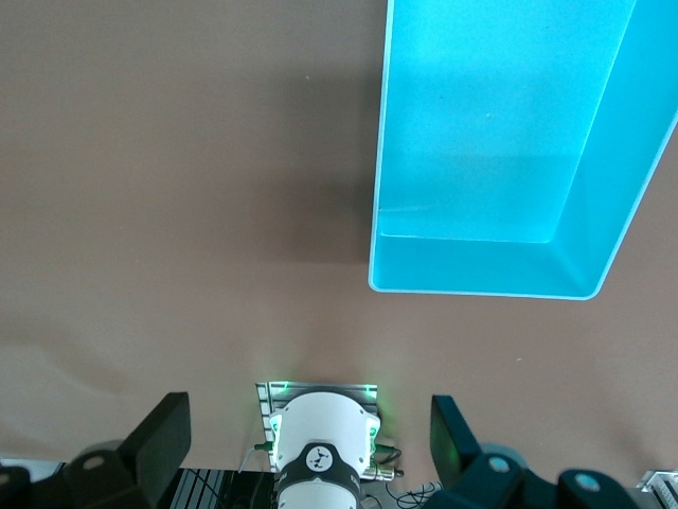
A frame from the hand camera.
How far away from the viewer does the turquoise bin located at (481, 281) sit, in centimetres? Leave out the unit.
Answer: 43.6
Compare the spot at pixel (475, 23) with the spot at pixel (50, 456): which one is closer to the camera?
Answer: spot at pixel (475, 23)
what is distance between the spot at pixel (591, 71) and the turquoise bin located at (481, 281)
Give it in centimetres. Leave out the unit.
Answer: 23.3
